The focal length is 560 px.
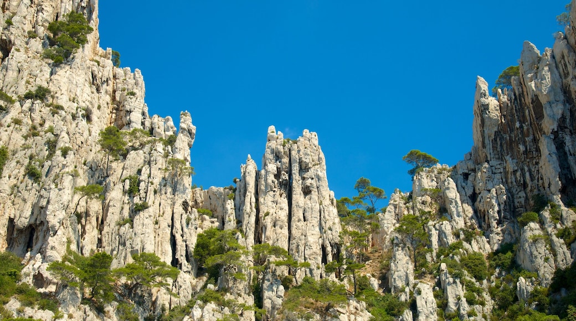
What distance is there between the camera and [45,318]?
162 ft

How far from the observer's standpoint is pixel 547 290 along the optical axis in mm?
56125

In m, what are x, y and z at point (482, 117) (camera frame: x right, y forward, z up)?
(26.74, 76.50, 5.99)

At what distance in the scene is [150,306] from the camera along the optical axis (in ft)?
194

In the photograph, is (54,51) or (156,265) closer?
(156,265)

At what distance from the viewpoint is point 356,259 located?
238ft

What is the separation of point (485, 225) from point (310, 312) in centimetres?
2636

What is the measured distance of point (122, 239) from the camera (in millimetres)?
63688

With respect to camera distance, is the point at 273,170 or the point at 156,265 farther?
the point at 273,170

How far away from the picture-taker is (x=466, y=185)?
246ft

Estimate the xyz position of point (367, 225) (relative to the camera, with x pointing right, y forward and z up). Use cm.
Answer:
(1126, 7869, -922)

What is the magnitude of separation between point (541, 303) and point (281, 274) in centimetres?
2837

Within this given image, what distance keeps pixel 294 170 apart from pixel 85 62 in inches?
1296

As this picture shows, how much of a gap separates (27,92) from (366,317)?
4819 cm

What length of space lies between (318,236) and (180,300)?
19.3m

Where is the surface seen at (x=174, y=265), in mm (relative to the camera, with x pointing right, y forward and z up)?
(-13526, 66000, -12473)

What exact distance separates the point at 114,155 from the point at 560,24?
63.3m

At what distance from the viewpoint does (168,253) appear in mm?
64562

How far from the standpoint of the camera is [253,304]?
2462 inches

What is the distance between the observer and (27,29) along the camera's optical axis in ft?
254

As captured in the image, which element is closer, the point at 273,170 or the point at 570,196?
the point at 570,196
